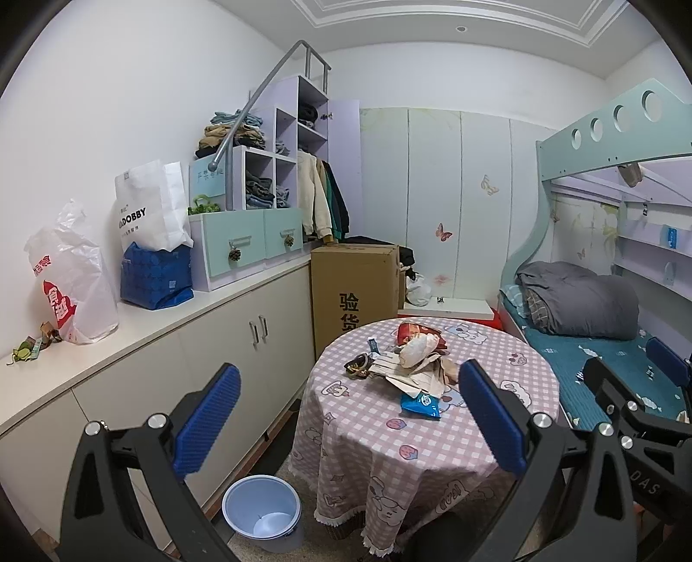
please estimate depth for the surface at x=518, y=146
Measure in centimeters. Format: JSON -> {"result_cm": 147.6}
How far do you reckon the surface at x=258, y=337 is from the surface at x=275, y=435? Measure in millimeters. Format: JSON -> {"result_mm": 543}
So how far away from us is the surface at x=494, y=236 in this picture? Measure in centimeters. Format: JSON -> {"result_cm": 173.4}
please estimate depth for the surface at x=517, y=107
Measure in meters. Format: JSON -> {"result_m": 1.383}
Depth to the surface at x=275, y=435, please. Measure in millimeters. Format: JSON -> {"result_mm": 1163}
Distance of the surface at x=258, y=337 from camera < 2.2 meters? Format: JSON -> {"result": true}
